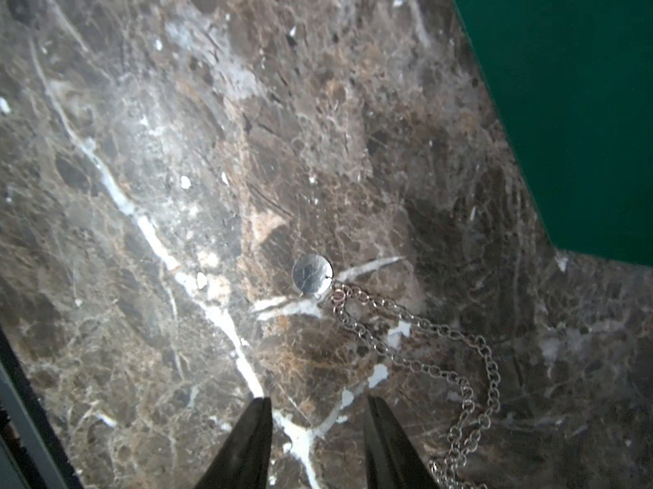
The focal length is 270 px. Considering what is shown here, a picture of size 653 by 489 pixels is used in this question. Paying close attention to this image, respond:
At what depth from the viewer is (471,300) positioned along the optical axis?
13.4 centimetres

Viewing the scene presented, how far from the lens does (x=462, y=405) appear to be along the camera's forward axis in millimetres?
143

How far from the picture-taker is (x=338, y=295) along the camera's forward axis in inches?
5.02

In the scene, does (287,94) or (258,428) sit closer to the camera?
(258,428)

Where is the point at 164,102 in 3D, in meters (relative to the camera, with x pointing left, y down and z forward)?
(0.065, -0.053, 0.108)

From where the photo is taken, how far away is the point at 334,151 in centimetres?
11.8

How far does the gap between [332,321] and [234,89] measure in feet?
0.338

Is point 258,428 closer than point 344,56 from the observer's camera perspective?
Yes

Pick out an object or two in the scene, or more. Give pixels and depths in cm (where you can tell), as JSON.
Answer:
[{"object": "chain", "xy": [388, 311]}, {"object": "marble table", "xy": [138, 126], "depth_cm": 10.9}]

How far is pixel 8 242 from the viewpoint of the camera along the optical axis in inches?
4.34

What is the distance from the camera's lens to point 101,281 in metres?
0.117

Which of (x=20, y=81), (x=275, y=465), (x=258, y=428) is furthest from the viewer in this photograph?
(x=275, y=465)

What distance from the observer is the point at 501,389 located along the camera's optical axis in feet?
0.473

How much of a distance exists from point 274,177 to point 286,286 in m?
0.046

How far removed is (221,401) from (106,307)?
0.221 ft

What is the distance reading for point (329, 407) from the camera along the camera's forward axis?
13.7 cm

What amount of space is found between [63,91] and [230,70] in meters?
0.066

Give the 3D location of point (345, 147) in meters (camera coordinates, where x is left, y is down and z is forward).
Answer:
(-0.008, -0.038, 0.118)
